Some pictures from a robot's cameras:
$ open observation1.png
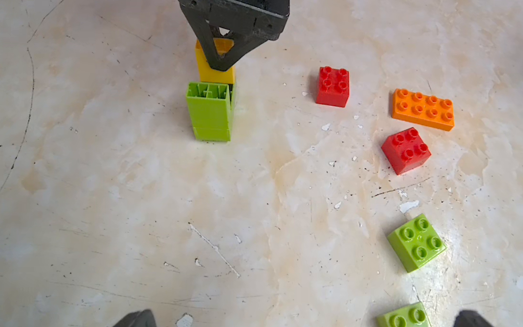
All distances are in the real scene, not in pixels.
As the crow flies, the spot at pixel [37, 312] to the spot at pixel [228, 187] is 6.0 inches.
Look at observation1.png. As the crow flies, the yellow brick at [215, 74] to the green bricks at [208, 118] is 1.8 inches.
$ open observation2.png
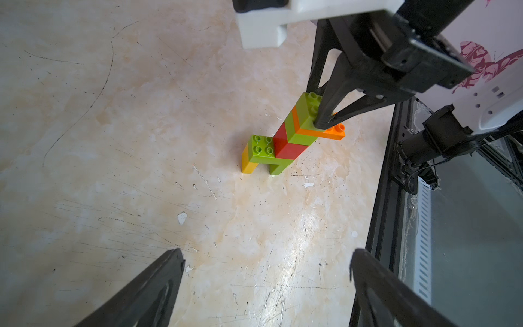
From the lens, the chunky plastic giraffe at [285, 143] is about 8.8 inches away.
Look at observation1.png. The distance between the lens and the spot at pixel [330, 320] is 9.5 inches.
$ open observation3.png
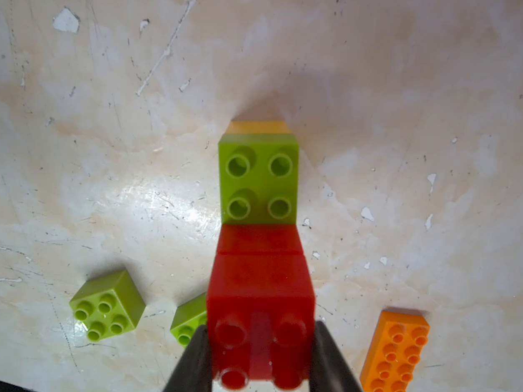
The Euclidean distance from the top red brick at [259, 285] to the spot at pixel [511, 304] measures 8.8 inches.
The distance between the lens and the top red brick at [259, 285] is 3.3 inches.
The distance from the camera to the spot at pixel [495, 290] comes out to 8.1 inches.
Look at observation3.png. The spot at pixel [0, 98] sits 6.0 inches from the camera.
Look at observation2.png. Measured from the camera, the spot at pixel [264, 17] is 4.0 inches away.
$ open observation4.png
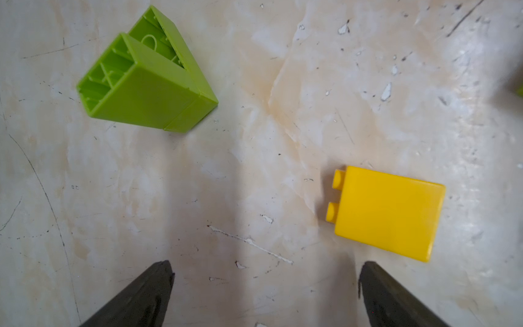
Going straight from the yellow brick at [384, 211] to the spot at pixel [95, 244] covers 8.4 inches.
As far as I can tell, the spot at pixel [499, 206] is 3.5 inches from the camera.
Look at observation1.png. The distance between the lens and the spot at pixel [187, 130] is 12.3 inches.
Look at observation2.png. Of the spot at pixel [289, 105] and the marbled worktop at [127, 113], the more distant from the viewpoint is the spot at pixel [289, 105].
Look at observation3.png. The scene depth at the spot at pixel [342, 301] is 8.1 inches.
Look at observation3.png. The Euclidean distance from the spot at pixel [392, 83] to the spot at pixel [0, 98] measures 8.7 inches.
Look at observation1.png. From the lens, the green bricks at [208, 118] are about 10.9 inches away.
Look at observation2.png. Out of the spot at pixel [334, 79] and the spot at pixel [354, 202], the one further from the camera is the spot at pixel [354, 202].
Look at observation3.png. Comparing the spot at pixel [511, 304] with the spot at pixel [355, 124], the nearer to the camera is the spot at pixel [355, 124].
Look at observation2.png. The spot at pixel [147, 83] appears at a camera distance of 11.6 inches.
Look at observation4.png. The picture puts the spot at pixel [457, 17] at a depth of 3.7 inches.
